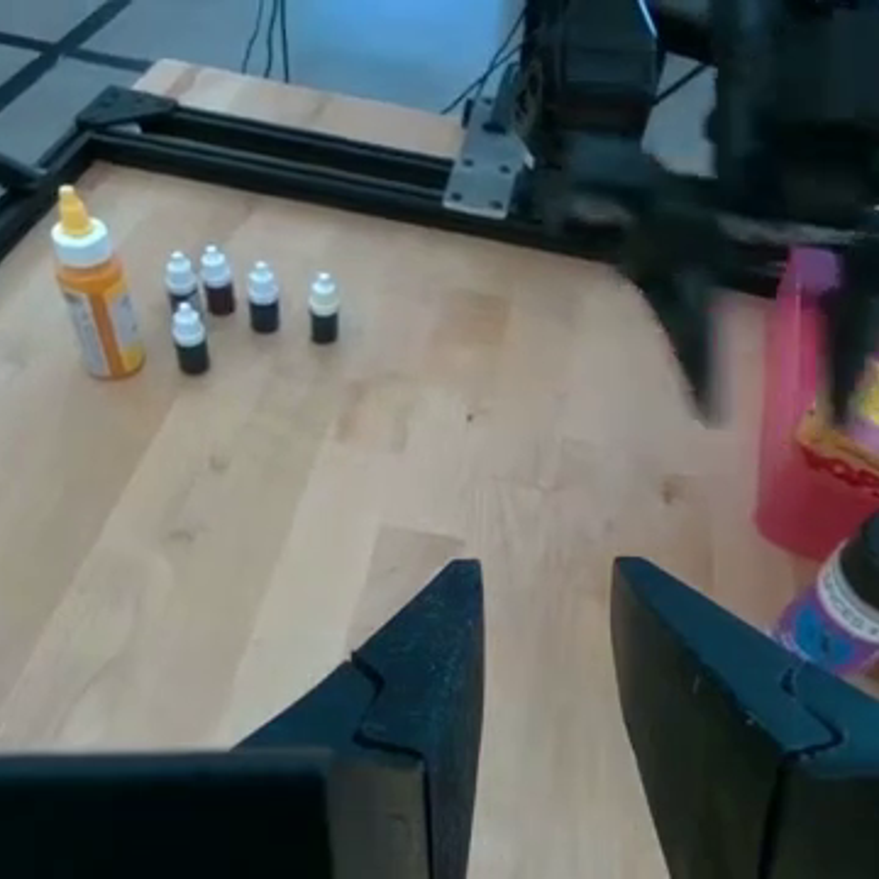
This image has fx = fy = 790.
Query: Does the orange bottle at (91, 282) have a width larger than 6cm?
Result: no
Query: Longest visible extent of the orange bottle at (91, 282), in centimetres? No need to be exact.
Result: 11cm
